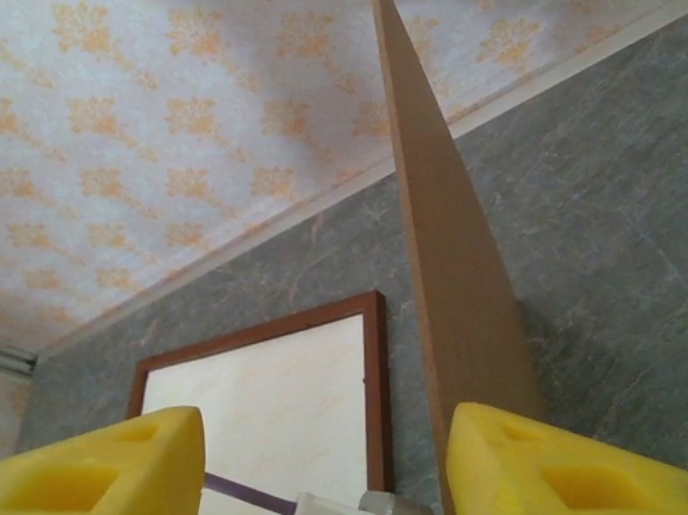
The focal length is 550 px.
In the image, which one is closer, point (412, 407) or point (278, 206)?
point (412, 407)

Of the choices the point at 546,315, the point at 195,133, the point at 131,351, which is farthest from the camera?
the point at 131,351

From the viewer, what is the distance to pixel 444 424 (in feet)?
0.370

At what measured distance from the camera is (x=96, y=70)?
0.472 metres

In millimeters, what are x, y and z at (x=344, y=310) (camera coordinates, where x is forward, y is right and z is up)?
(508, 0, -48)

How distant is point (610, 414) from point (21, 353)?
0.859m

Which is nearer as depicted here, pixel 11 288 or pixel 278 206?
pixel 278 206

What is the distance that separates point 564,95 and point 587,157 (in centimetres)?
7.4

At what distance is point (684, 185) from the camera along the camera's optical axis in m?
0.388

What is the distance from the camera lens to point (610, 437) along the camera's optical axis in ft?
1.146

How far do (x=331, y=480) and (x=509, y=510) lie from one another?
408 mm

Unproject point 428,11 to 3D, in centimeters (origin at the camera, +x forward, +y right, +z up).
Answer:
(46.2, 7.3, 21.4)

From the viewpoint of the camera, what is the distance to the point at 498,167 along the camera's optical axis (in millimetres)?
488

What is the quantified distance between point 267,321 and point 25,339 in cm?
50.8

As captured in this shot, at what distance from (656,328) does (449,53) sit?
0.293 metres

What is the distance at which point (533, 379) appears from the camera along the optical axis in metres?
0.346

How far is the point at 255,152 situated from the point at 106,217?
206mm

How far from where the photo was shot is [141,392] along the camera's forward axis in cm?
63.7

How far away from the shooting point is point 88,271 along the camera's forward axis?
28.06 inches

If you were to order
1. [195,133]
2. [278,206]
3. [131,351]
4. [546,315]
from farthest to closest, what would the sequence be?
1. [131,351]
2. [278,206]
3. [195,133]
4. [546,315]

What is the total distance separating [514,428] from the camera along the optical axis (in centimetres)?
8.4

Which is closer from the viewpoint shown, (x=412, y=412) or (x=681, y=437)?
(x=681, y=437)

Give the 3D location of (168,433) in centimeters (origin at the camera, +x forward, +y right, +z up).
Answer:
(7.9, -2.5, -2.6)
